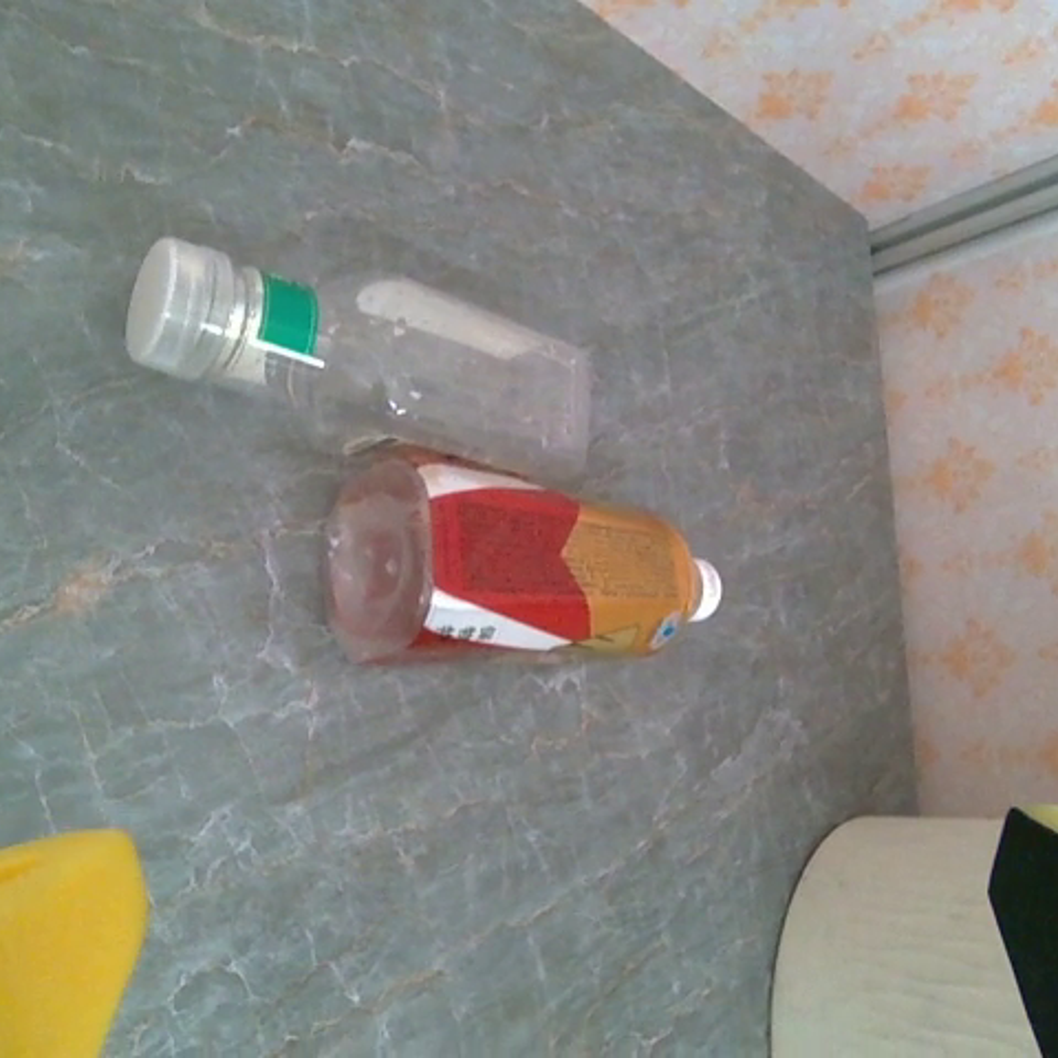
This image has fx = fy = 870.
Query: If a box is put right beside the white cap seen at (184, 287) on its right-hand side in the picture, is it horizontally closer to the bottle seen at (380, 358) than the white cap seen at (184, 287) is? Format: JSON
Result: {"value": "yes"}
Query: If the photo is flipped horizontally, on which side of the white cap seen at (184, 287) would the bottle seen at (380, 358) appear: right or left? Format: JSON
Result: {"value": "left"}
